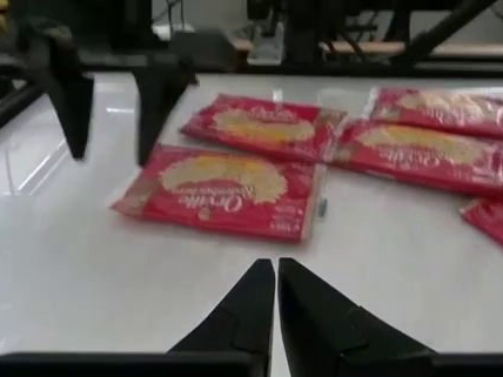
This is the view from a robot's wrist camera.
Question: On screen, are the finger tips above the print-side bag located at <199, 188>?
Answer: no

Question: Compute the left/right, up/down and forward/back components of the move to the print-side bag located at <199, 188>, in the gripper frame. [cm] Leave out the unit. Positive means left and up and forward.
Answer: (5, -4, 22)

